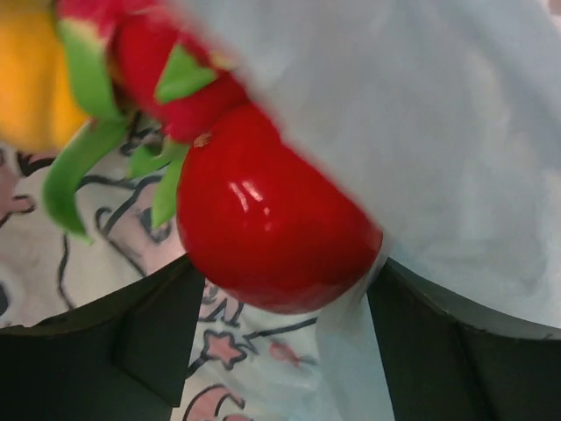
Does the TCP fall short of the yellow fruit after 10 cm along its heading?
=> nope
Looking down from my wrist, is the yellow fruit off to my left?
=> yep
